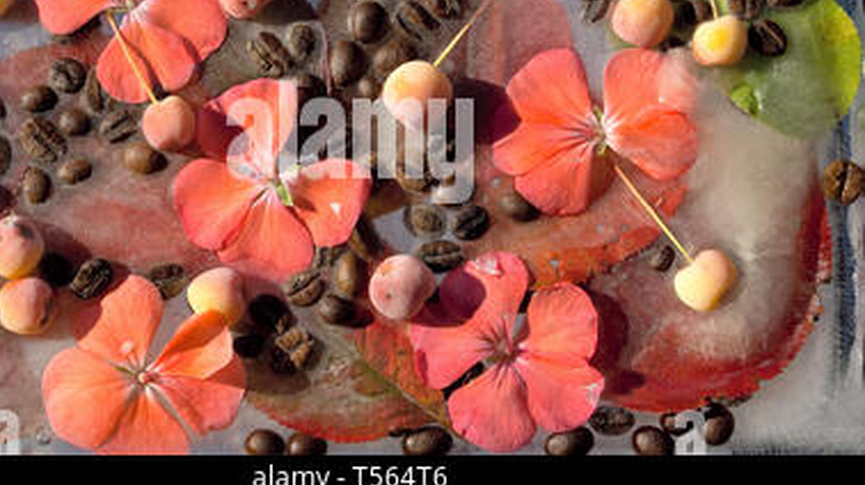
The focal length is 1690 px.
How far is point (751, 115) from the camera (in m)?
0.356
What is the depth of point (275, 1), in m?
0.357
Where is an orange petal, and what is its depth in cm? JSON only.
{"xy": [83, 396], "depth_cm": 34.7}
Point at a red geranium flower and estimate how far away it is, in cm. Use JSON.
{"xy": [509, 353], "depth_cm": 34.9}
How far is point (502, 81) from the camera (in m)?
0.355
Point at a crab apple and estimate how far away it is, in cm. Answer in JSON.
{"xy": [401, 287], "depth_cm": 34.3}
